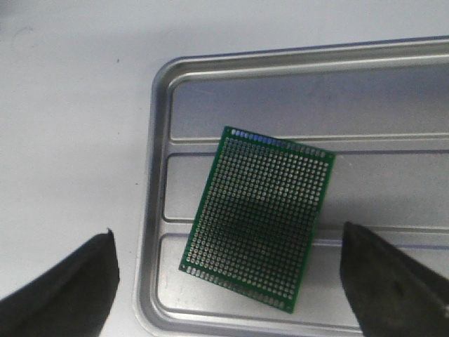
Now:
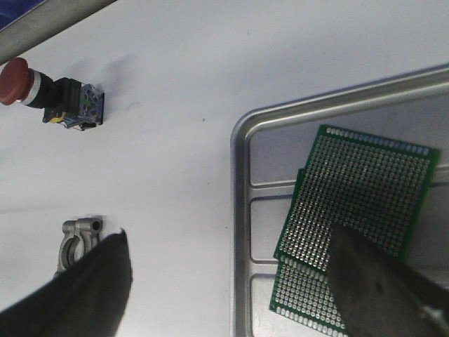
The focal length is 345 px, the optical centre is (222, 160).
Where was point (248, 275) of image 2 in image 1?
[159, 235]
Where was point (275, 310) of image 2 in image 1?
[185, 270]
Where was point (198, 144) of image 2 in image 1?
[110, 87]
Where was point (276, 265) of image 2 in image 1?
[190, 224]
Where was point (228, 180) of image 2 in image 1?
[143, 131]
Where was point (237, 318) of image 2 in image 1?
[142, 280]
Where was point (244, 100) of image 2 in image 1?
[170, 46]
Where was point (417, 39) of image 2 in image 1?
[350, 14]
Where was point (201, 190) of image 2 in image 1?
[110, 140]
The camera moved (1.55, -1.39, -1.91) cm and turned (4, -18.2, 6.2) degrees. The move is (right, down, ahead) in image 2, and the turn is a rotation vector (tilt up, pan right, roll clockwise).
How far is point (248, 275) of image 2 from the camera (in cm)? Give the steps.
Same point in image 1: (159, 235)
Lens distortion: small
Without the rotation = (159, 235) rotated by (-4, 18.2, -6.2) degrees = (279, 261)
Shift in x = 279 − 248 = 31 px
Pixels from centre = 279 − 222 = 57 px
Depth = (focal length × move right − pixels from centre × move ahead) ÷ shift = (345 × 1.55 − 57 × (-1.91)) ÷ 31 = (534.75 − (-108.87)) ÷ 31 = 643.62 ÷ 31 = 20.8 cm
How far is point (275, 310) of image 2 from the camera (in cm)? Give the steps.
Same point in image 1: (185, 270)
Lens distortion: small
Without the rotation = (185, 270) rotated by (-4, 18.2, -6.2) degrees = (310, 298)
Shift in x = 310 − 275 = 35 px
Pixels from centre = 310 − 222 = 88 px
Depth = (focal length × move right − pixels from centre × move ahead) ÷ shift = (345 × 1.55 − 88 × (-1.91)) ÷ 35 = (534.75 − (-168.08)) ÷ 35 = 702.83 ÷ 35 = 20.1 cm
